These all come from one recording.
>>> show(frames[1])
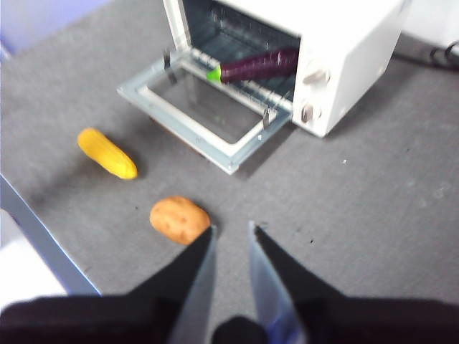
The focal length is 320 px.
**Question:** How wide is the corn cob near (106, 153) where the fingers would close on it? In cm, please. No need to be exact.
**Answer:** Approximately 4 centimetres.

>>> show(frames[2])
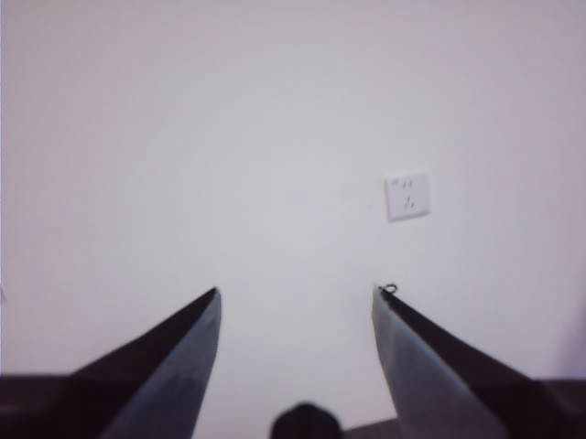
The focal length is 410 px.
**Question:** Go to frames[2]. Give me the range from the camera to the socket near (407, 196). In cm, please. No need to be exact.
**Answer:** The socket near (407, 196) sits about 84 centimetres away.

